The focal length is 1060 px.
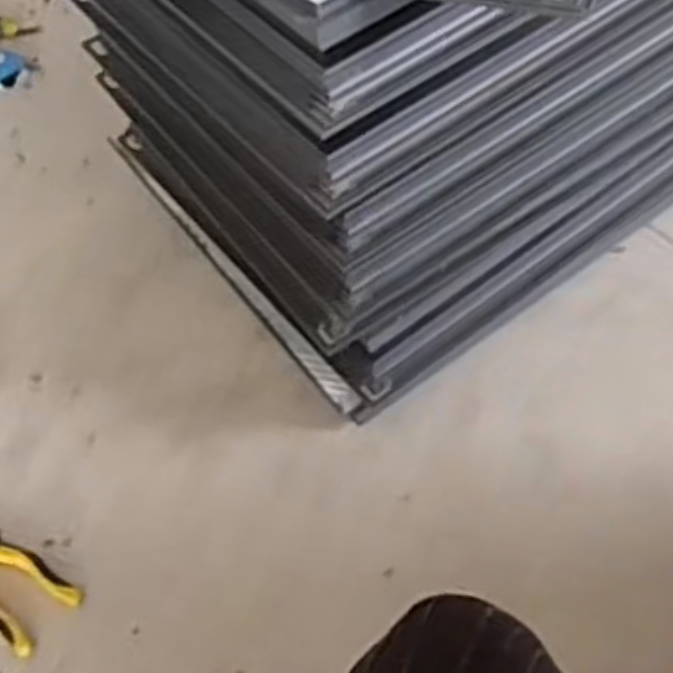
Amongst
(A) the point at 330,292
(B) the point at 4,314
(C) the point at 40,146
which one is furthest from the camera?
(C) the point at 40,146

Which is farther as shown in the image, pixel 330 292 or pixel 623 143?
pixel 623 143

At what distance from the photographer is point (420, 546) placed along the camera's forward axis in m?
1.08

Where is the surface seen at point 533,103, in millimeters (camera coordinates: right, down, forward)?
(183, -216, 960)

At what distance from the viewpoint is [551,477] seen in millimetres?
1097

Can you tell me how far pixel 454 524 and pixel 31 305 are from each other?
59.7cm

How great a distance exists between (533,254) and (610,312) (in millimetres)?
110

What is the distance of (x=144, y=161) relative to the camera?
1374 mm

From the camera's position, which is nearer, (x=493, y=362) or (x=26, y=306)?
(x=493, y=362)

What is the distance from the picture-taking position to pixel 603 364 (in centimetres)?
113.4

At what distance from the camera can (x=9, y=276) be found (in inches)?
54.84

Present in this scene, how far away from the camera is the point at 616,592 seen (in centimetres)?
103.3

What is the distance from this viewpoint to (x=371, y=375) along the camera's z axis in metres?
1.08

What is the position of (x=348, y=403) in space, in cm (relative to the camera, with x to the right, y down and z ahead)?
(1.6, 6.5, 110.3)

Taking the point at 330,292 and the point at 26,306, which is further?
the point at 26,306

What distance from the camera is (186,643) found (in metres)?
1.07

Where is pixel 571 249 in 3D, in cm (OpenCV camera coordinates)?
(27.0, -9.8, 119.9)

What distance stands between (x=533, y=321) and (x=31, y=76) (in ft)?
2.92

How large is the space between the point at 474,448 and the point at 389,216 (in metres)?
0.32

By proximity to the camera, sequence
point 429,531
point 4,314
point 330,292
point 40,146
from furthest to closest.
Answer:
1. point 40,146
2. point 4,314
3. point 429,531
4. point 330,292

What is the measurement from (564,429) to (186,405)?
1.384ft

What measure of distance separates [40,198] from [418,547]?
28.56 inches

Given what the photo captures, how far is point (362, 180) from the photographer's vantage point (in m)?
0.84
